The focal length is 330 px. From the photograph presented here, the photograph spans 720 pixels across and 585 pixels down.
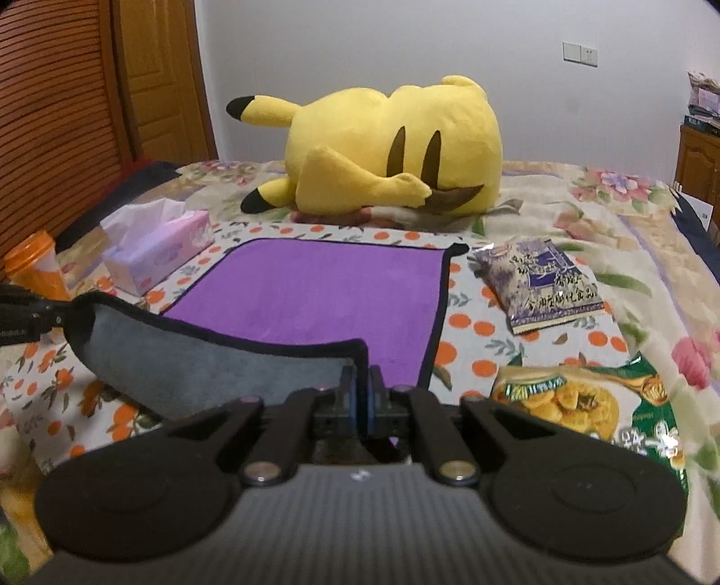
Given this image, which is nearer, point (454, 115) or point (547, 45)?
point (454, 115)

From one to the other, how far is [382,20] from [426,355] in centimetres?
155.8

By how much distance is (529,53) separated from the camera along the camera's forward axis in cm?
102.3

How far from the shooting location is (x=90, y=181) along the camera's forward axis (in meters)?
0.657

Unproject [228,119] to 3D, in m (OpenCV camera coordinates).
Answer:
(-0.771, -1.018, 1.646)

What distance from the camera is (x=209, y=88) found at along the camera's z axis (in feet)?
5.087

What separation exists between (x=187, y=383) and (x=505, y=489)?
7.12 inches

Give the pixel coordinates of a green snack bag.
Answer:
(585,405)

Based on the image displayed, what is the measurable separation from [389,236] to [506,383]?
0.979ft

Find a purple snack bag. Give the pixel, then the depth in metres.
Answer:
[540,284], 0.286 metres

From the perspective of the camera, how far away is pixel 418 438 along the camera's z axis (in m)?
0.071

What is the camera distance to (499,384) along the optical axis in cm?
18.4

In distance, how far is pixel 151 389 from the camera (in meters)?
0.195

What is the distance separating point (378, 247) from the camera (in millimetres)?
413

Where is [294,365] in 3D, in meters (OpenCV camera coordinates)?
(-0.033, 0.035, 0.162)

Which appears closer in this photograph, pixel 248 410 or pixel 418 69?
pixel 248 410

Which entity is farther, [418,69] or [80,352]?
[418,69]

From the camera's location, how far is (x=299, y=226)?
1.645 ft

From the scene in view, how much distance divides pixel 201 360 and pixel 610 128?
5.633ft
